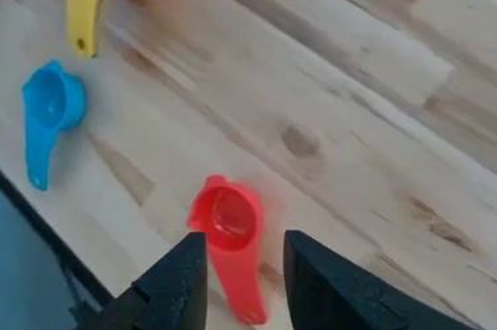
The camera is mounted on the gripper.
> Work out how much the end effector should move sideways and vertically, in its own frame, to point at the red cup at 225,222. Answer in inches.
0.1 in right, then 4.5 in down
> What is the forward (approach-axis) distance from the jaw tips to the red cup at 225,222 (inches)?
9.4 in
